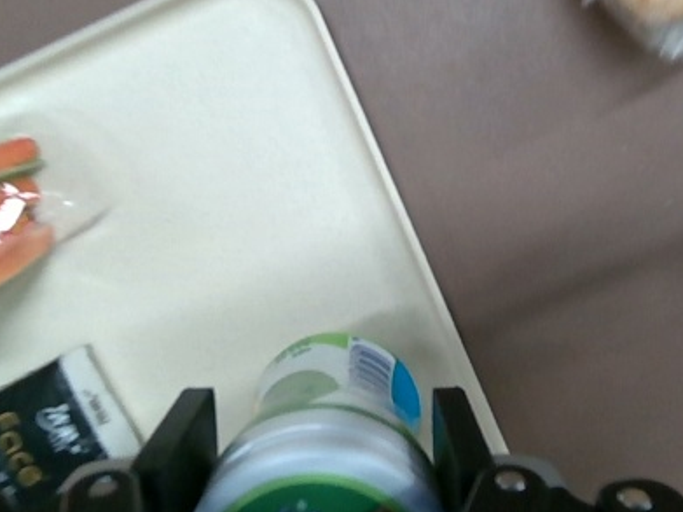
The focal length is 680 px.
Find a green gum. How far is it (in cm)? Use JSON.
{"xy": [320, 472], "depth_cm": 12.8}
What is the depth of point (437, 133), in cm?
28.0
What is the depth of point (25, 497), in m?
0.270
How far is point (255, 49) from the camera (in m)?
0.281
